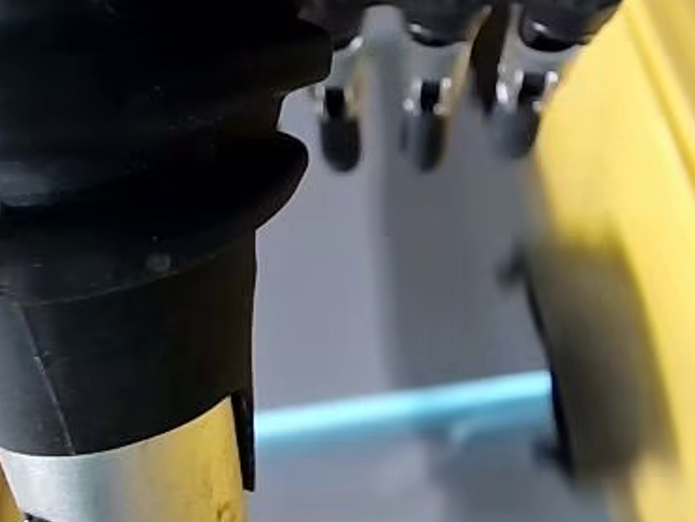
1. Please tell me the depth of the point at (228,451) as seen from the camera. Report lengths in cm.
It's 9.4 centimetres away.
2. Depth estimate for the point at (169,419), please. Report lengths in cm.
Roughly 8.3 centimetres.
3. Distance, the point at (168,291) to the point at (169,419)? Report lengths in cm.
The distance is about 2.4 centimetres.
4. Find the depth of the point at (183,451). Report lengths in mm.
Estimated at 85 millimetres.
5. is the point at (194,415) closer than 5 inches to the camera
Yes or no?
yes
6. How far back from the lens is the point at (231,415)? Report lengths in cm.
9.3 centimetres or so.
